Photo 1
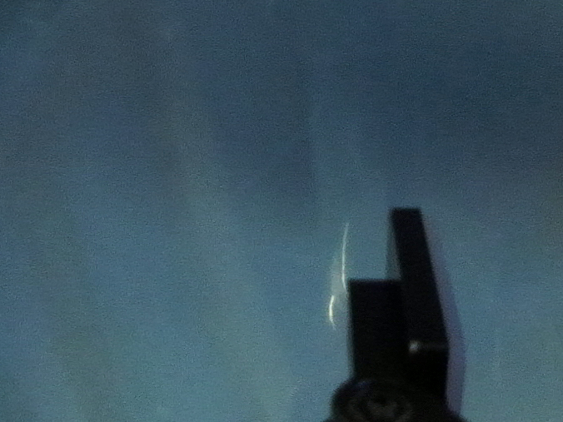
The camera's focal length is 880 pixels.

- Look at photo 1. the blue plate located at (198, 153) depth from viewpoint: 179 millimetres.
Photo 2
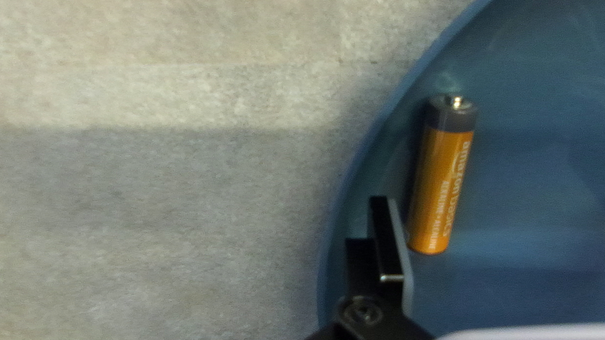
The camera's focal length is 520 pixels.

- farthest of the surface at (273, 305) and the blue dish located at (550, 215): The surface at (273, 305).
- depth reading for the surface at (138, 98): 153 millimetres.
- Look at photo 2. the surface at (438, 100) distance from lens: 144 millimetres.
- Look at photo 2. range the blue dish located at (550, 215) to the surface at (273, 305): 102 millimetres.
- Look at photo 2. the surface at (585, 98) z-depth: 144 millimetres.
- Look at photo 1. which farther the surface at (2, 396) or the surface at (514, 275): The surface at (2, 396).
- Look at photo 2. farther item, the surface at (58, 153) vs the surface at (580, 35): The surface at (58, 153).
